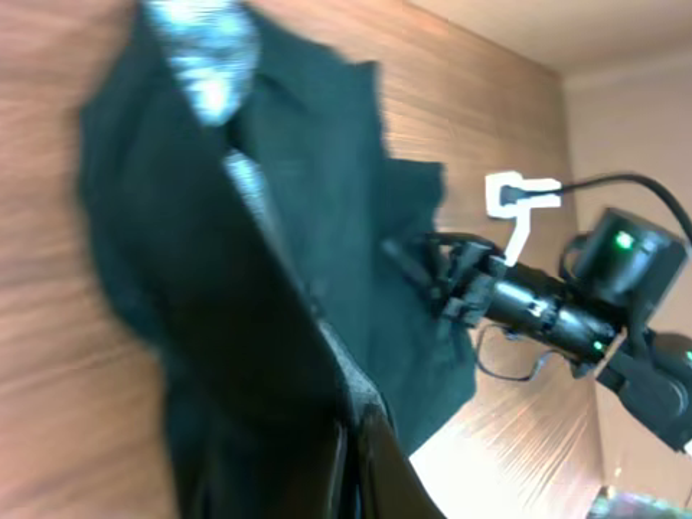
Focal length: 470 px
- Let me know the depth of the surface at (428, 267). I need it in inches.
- Approximately 16.2 in.
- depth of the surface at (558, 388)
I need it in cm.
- Approximately 74.3 cm.
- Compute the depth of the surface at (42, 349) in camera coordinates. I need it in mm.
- Approximately 232 mm.
